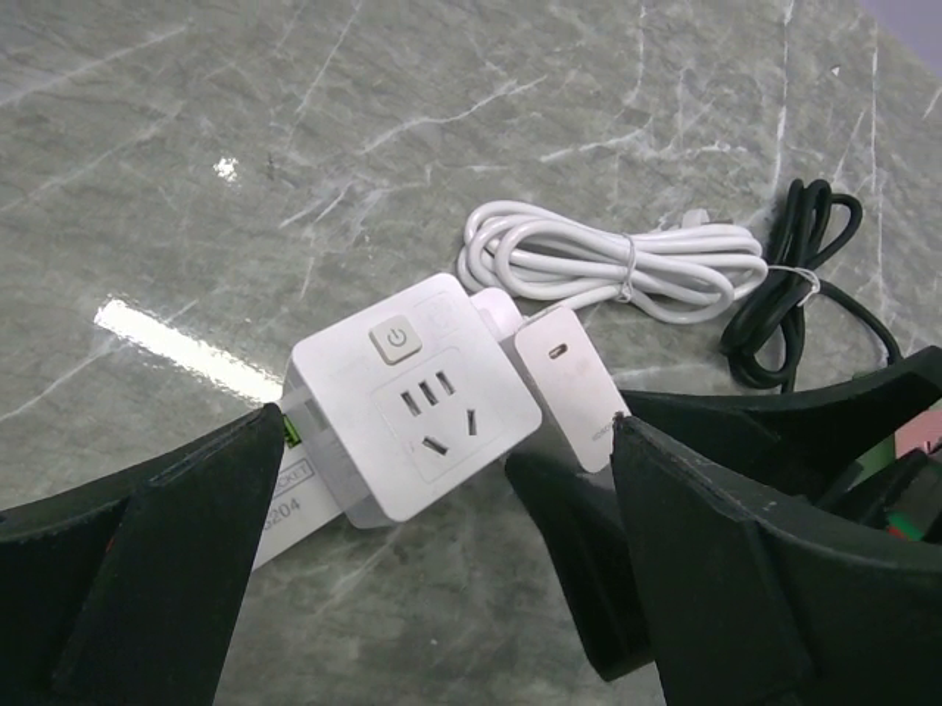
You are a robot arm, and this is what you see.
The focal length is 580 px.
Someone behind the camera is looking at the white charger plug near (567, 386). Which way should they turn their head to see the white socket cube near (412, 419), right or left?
left

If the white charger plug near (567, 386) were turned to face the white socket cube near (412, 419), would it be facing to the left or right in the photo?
left

